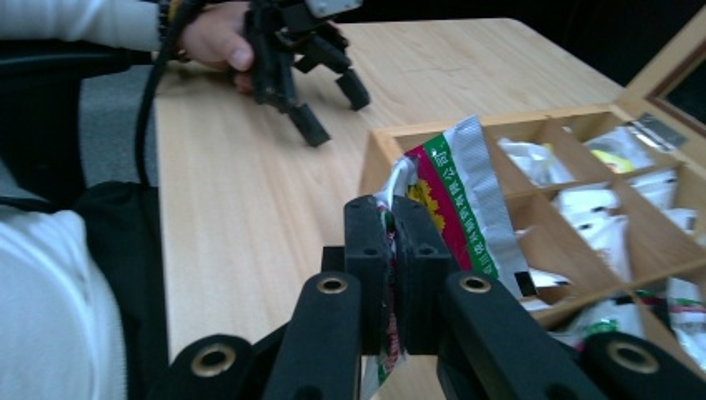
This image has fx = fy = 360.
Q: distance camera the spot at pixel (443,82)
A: Measured from the camera, the spot at pixel (443,82) is 459 millimetres away.
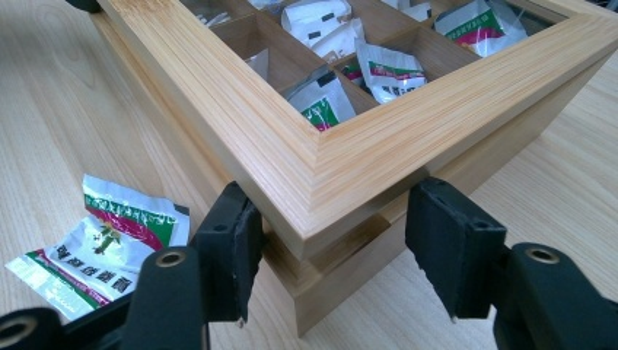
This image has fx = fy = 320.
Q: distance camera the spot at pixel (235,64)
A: Measured from the camera, the spot at pixel (235,64) is 104 millimetres away.
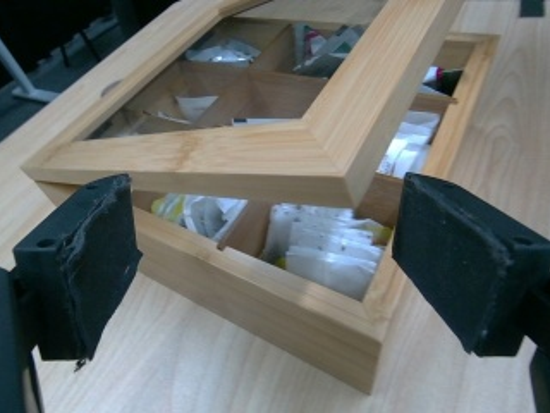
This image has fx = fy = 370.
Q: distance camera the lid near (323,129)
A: Measured from the camera, the lid near (323,129) is 136 millimetres away.
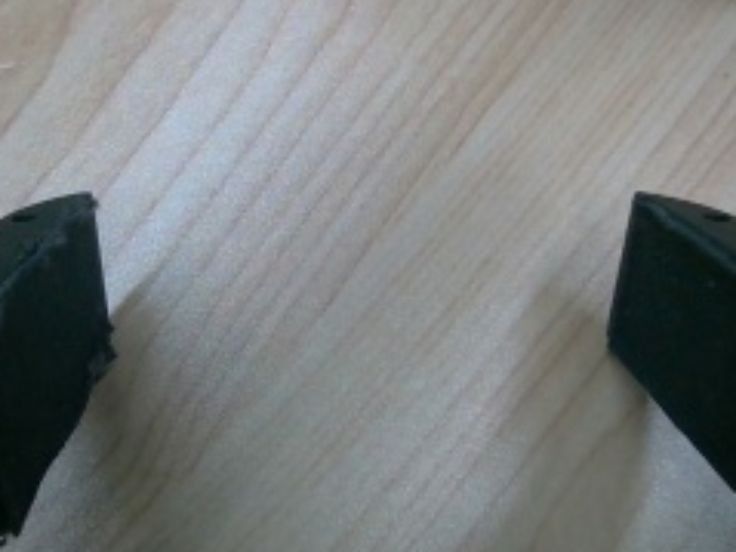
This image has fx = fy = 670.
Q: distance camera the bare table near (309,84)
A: Measured from the camera, the bare table near (309,84) is 119 millimetres away.
